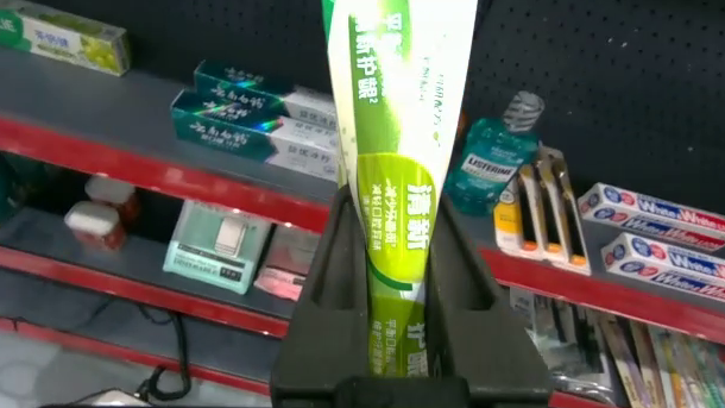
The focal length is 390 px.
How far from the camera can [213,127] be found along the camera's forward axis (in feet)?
1.528

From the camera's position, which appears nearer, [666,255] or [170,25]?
[666,255]

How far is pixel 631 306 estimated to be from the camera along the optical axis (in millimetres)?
514

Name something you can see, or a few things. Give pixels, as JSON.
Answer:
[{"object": "green toothpaste box", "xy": [396, 124]}]

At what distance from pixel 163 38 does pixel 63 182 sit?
1.617 ft

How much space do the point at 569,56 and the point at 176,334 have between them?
1.153 meters

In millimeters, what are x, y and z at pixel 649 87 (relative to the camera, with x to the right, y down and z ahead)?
(450, -184, 631)

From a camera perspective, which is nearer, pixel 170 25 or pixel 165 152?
pixel 165 152

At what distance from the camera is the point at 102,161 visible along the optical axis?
468 mm

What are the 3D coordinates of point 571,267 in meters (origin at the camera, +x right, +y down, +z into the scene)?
(0.258, 0.079, 0.496)

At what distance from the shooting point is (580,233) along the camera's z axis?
53.2 centimetres

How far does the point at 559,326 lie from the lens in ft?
2.819

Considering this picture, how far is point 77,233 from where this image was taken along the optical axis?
30.20 inches

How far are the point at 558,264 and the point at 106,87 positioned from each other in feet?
2.085

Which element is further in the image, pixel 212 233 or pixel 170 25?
pixel 212 233

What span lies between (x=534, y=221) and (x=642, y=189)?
0.291m

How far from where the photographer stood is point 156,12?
65.5 cm

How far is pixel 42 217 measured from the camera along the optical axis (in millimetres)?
823
